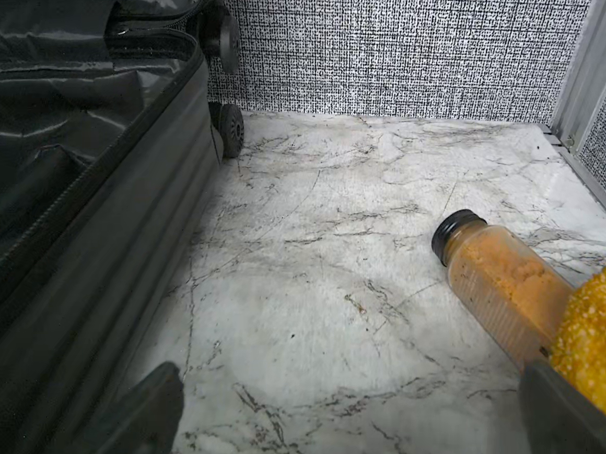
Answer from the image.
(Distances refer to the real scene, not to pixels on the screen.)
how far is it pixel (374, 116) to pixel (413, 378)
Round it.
around 33 cm
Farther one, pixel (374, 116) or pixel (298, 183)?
pixel (374, 116)
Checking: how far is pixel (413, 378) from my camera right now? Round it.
around 21 cm
